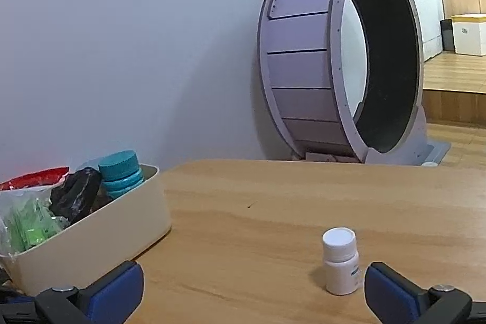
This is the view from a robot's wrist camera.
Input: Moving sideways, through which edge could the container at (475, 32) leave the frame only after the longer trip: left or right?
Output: left
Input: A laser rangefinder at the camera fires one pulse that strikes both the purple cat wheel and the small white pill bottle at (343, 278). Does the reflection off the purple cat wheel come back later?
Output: yes
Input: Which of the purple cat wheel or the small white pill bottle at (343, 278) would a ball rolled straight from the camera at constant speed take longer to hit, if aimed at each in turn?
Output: the purple cat wheel
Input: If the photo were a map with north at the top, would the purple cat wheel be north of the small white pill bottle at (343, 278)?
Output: yes
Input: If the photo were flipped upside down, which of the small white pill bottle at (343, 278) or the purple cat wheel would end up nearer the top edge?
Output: the small white pill bottle
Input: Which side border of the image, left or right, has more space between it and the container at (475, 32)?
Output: left
